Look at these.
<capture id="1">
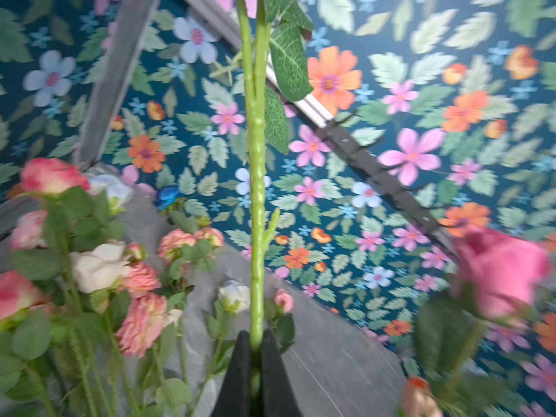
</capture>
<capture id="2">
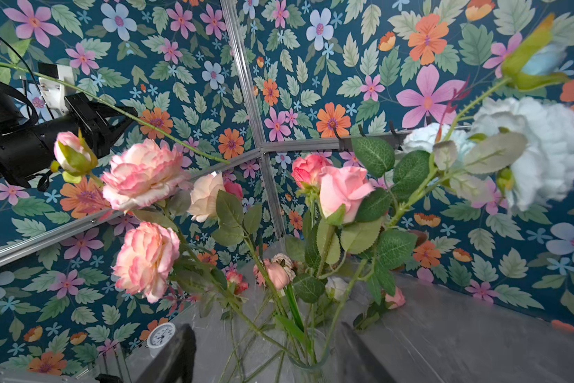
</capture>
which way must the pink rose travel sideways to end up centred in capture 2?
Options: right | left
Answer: right
